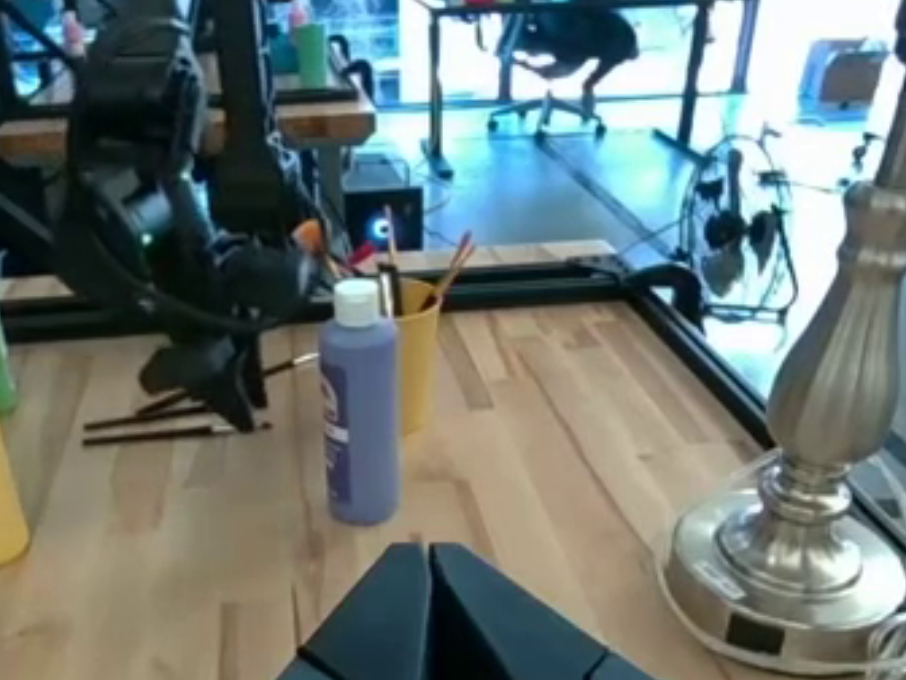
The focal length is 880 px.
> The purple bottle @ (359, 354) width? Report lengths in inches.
Around 1.8 inches.
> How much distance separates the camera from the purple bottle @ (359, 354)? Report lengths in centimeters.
Around 52.6 centimeters.
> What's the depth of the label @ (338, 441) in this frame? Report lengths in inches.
Around 22.4 inches.
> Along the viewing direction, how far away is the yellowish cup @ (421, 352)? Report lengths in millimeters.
Around 652 millimeters.
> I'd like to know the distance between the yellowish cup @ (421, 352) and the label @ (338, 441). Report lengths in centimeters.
Around 12.2 centimeters.
